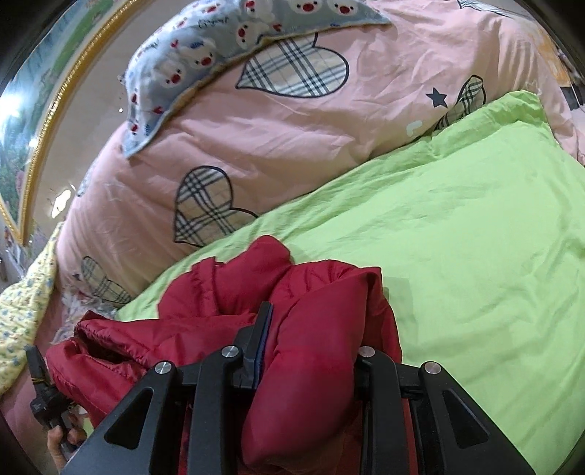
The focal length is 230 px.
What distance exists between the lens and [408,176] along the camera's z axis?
0.985 feet

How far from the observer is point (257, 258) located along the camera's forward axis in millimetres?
287

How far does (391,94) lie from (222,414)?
1.337 ft

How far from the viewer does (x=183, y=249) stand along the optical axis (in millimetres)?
428

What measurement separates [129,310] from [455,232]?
0.72 meters

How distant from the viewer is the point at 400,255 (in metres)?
0.23

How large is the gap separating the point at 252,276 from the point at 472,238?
26.2 cm

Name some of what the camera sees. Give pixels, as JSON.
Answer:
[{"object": "blue pig-print pillow", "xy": [219, 40]}]

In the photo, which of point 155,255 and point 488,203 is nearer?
point 488,203

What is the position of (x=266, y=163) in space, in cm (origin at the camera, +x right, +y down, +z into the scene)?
(-4.5, -13.5, 33.5)

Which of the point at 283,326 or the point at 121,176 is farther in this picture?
the point at 121,176

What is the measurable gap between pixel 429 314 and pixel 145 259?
526mm

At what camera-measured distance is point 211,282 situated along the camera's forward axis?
0.29 meters

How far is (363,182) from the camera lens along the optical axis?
33.1 centimetres

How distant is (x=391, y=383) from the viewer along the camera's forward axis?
63 millimetres

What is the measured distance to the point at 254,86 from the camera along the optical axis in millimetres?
297

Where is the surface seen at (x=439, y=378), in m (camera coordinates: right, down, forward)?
(0.052, 0.047, 0.060)

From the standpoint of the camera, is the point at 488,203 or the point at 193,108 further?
the point at 193,108
